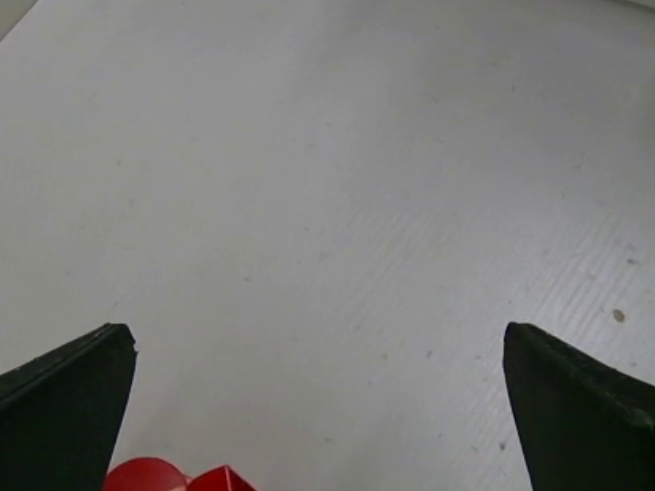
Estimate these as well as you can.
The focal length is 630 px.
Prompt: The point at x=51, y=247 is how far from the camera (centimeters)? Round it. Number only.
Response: 38

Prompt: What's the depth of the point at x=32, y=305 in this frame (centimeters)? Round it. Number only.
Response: 36

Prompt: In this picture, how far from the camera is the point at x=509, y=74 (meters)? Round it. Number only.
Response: 0.32

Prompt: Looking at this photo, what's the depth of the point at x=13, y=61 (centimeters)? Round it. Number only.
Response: 48

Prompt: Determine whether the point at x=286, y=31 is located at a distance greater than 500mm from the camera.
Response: No.

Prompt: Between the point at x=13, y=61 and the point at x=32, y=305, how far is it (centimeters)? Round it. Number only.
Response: 22

